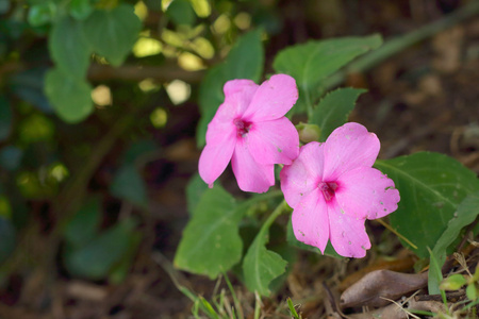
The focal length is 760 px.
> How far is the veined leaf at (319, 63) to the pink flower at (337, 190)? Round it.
~8 centimeters
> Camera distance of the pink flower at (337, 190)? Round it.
~22 centimeters
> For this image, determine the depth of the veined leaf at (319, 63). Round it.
~29 centimeters
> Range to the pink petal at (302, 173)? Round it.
~23 centimeters
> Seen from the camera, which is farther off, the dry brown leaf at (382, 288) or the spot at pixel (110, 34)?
the spot at pixel (110, 34)
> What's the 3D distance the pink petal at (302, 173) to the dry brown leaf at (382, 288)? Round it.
~5 centimeters
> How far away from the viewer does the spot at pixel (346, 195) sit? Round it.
~22 centimeters
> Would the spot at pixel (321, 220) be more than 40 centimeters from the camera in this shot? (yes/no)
no
